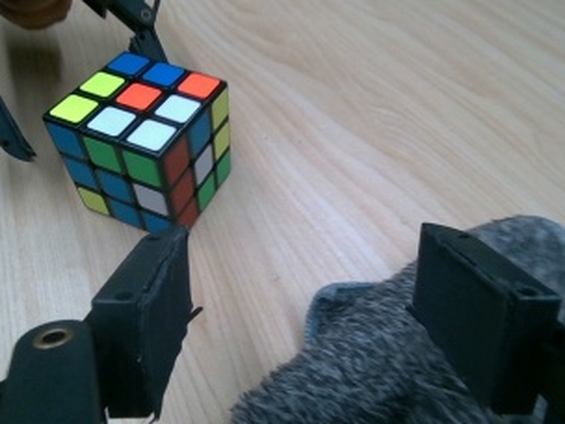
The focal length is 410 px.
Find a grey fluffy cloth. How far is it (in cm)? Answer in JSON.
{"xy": [368, 389], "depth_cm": 12.8}
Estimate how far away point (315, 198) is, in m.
0.215
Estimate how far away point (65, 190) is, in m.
0.210
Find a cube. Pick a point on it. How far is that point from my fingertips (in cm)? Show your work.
Where the fingertips would meet: at (300, 246), depth ≈ 11.2 cm
Cube: at (140, 129), depth ≈ 15.8 cm
Ahead = object depth − fingertip depth = 15.8 − 11.2 = 4.6 cm
Right of the fingertips ≈ -5.9 cm
Down from the fingertips ≈ -4.3 cm
Distance = √(ahead² + right² + down²) = √(4.6² + (-5.9)² + (-4.3)²) = 8.6 cm
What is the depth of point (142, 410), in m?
0.069
